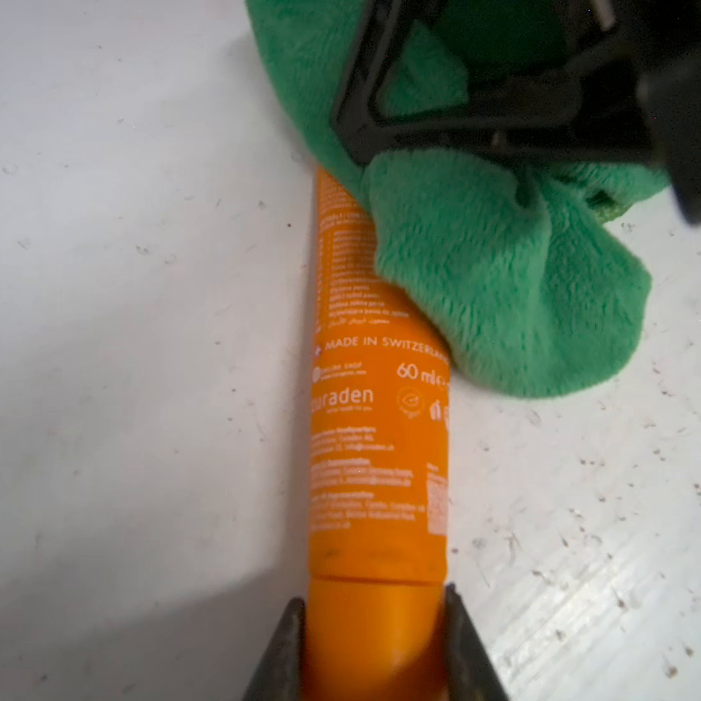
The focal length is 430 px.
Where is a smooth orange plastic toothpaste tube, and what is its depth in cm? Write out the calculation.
Position in the image: (381, 366)
Opposite edges: (310, 452), (447, 453)
Apparent span = sqrt((447 - 310)^2 + (453 - 452)^2) = 137 px
Actual span: about 3.1 cm
Distance = focal length * actual span / apparent span = 430 * 3.1 / 137 = 9.7 cm
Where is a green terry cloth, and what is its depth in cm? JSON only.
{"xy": [500, 251], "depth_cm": 9.3}
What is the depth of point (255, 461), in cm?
10.6
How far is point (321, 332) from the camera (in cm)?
10.3
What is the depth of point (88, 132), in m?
0.128
